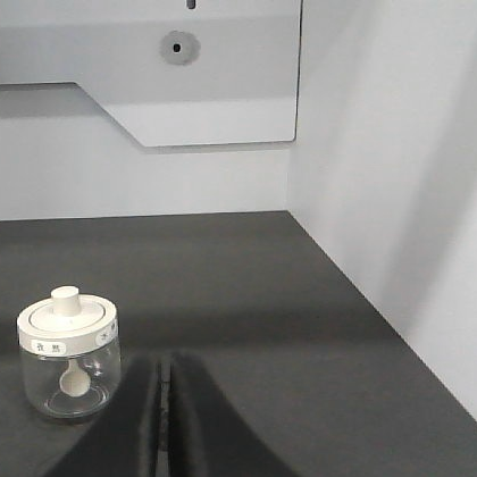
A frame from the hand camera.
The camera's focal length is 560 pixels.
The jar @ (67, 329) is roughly 7.7 cm across.
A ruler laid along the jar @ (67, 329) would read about 11.2 cm.
